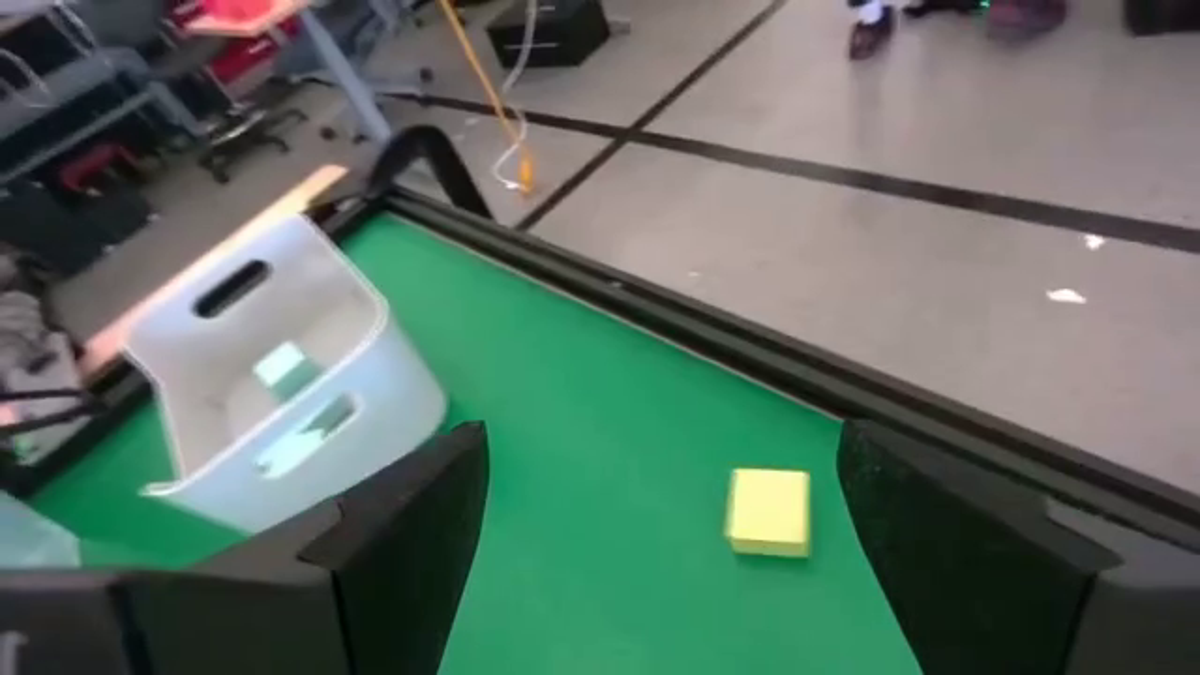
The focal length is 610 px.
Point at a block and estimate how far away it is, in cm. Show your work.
Pixel: (767, 510)
Opposite edges: (767, 469), (767, 555)
Size in the image = 555 - 469 = 86 px
Actual size ≈ 3.4 cm
Depth = focal length × actual size / size in the image = 610 × 3.4 / 86 = 24.1 cm
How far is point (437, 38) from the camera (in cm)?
347.3
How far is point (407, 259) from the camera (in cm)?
47.7
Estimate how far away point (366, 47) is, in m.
2.700
